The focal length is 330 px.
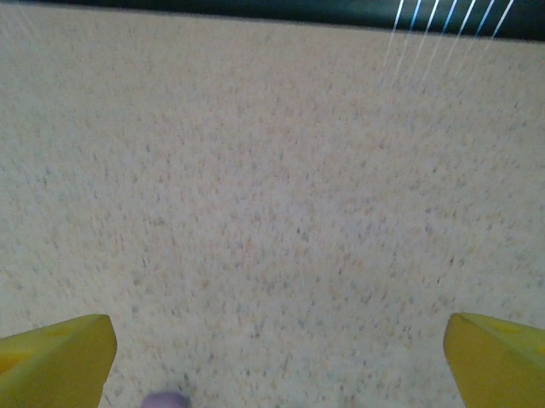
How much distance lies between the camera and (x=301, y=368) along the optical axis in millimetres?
177

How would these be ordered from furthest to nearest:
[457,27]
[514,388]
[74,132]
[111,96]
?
[457,27] > [111,96] > [74,132] > [514,388]

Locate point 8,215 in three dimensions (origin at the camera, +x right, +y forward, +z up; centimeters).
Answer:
(-19.0, 23.7, -0.6)

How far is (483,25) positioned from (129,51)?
0.39 meters

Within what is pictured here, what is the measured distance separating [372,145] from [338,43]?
0.15m

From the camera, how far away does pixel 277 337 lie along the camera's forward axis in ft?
0.61

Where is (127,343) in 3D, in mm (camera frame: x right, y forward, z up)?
(-82, 186, -77)

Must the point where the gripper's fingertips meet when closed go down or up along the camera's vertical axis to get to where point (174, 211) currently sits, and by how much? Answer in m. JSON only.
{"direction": "up", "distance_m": 0.032}

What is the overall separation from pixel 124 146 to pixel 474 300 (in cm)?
27.6

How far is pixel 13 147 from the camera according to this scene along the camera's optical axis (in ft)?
0.90

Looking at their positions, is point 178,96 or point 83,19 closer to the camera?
point 178,96

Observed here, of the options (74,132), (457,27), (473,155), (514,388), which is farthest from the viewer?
(457,27)

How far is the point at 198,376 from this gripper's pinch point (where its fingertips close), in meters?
0.11

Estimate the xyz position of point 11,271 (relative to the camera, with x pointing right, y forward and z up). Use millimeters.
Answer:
(-169, 212, -41)

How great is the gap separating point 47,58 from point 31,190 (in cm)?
18.7

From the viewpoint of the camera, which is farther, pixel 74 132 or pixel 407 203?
pixel 74 132

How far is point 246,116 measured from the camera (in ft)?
0.96

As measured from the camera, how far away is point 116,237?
22.5 cm

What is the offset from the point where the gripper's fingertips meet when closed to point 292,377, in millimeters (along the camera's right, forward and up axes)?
(9, 82, -56)

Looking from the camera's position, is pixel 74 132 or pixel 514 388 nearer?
pixel 514 388

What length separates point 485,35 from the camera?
1.242 feet

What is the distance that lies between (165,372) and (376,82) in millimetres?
296

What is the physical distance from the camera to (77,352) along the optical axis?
77mm

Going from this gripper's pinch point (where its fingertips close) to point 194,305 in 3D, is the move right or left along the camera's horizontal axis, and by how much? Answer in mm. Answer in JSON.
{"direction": "left", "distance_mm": 48}

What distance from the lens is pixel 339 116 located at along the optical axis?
0.952 ft

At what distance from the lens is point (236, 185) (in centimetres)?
24.8

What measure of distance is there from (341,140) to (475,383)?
21.6cm
